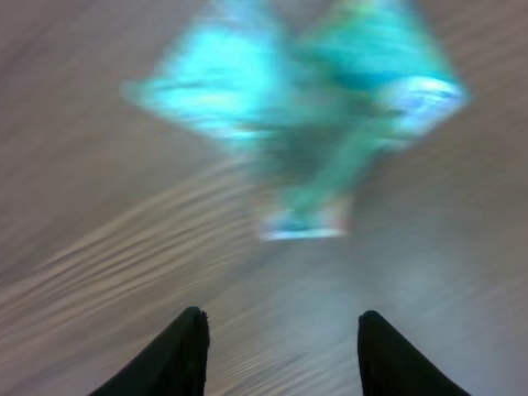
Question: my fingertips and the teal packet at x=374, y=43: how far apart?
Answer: around 17.1 cm

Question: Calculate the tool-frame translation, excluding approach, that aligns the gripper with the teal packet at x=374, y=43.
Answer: 4.6 cm to the right and 6.6 cm up

